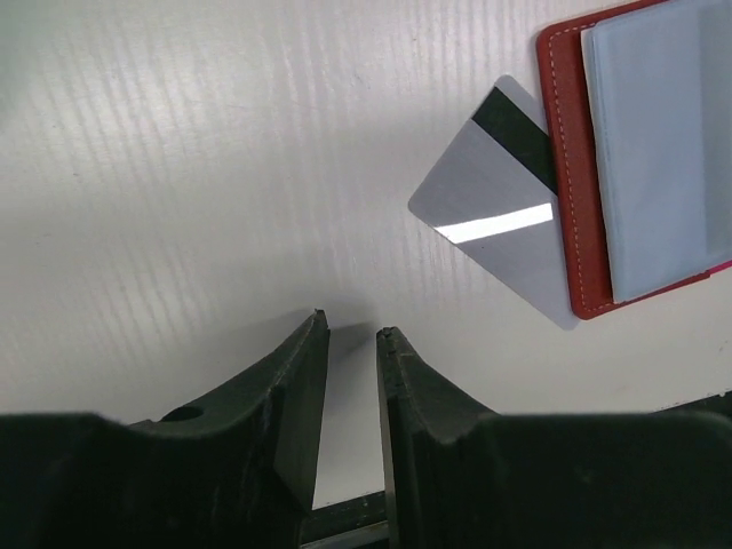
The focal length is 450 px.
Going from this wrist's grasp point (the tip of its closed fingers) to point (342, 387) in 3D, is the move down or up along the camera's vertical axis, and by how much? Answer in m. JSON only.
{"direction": "down", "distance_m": 0.020}

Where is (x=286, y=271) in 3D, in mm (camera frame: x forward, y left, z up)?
(148, 27, 3)

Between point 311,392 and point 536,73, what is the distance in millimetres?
126

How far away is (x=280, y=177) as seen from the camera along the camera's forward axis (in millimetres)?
139

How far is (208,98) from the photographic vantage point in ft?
0.424

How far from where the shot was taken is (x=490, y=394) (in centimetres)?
17.7

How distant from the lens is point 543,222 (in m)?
0.161

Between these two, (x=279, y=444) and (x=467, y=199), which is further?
(x=467, y=199)

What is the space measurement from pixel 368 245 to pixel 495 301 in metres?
0.053

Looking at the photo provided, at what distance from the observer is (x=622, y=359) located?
185 mm

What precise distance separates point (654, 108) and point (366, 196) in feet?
0.336

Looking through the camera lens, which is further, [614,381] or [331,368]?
[614,381]

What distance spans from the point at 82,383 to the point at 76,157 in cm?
7.2

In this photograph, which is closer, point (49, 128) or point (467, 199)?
point (49, 128)

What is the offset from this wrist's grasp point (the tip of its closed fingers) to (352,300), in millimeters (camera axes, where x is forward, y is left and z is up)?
(6, -1, 12)

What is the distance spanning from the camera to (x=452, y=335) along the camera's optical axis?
166 mm

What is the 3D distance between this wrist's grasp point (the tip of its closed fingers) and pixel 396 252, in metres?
0.033

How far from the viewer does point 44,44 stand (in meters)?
0.118

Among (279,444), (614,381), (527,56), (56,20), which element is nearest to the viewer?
(279,444)

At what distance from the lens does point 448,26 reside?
13.6cm

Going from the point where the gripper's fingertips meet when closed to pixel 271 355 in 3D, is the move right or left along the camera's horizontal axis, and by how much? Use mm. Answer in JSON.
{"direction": "left", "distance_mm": 18}

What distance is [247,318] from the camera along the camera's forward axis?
0.491ft

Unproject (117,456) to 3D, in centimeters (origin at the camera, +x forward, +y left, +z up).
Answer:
(4.0, 2.3, -1.6)

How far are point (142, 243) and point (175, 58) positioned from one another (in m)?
0.054

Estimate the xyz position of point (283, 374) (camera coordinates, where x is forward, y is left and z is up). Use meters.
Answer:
(0.099, 0.019, -0.021)

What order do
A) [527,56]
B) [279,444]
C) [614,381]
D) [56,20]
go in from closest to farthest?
[279,444] < [56,20] < [527,56] < [614,381]

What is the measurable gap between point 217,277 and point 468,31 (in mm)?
110
